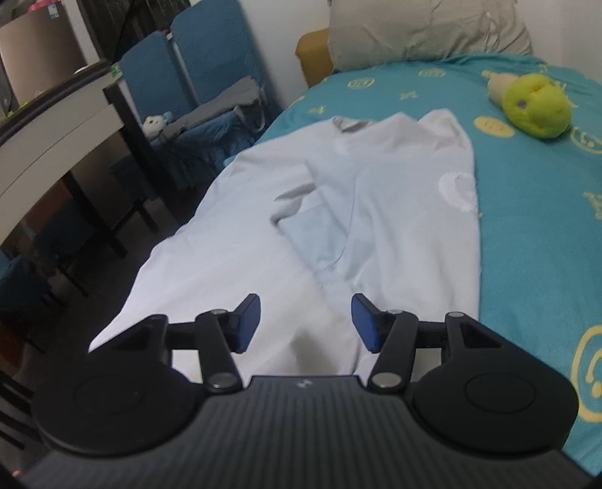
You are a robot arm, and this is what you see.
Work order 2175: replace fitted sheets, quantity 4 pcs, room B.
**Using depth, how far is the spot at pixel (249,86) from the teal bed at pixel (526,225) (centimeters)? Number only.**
103.4

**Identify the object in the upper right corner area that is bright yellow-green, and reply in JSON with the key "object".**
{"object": "plush toy"}

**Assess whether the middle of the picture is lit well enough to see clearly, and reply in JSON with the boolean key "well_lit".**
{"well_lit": true}

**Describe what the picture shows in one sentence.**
A black two-fingered gripper points toward a white garment spread over the edge of a bed with teal patterned bedding, with blue-covered chairs and a table to the left.

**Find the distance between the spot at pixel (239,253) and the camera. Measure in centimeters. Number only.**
28.2

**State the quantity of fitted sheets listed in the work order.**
4 pcs

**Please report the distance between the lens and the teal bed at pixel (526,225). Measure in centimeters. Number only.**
20.1

